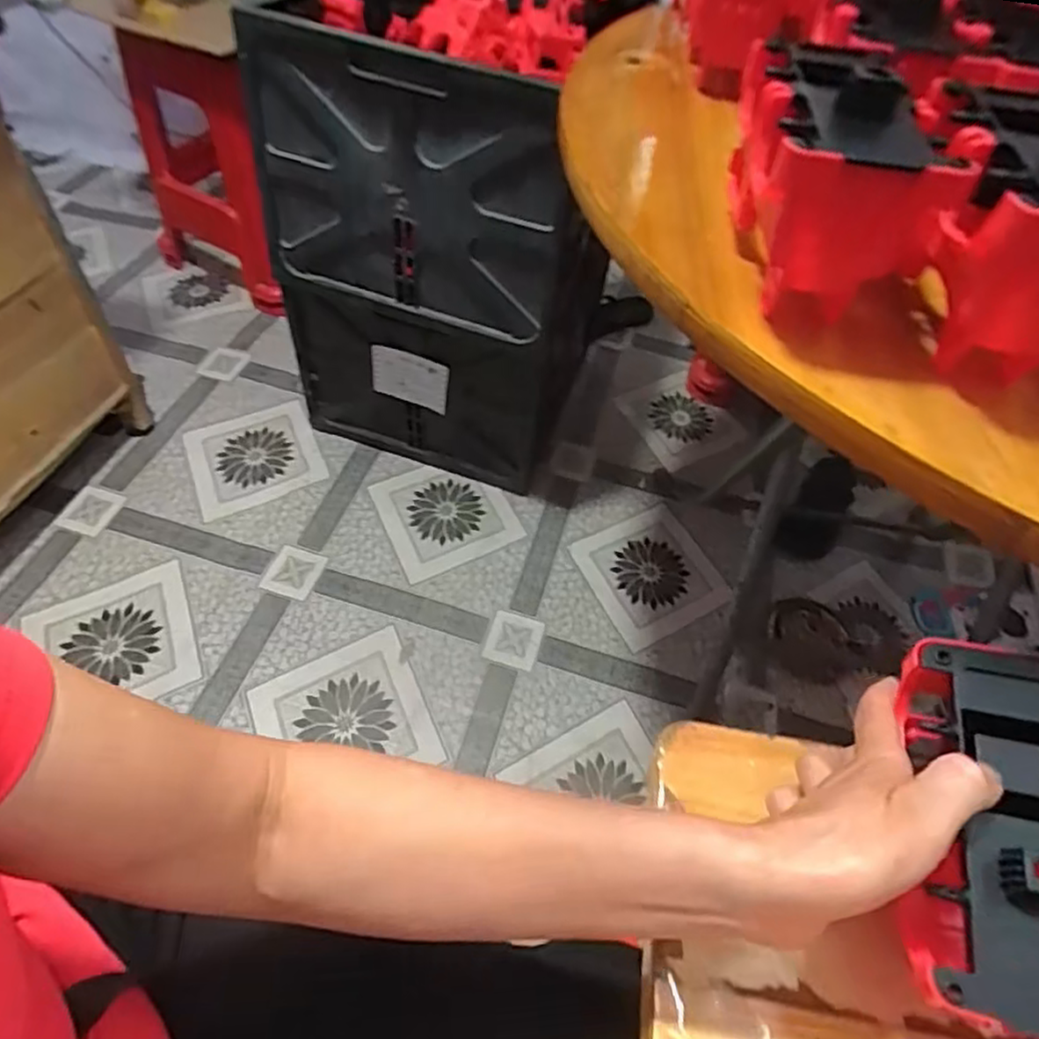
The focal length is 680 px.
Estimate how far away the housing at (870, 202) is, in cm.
37.0
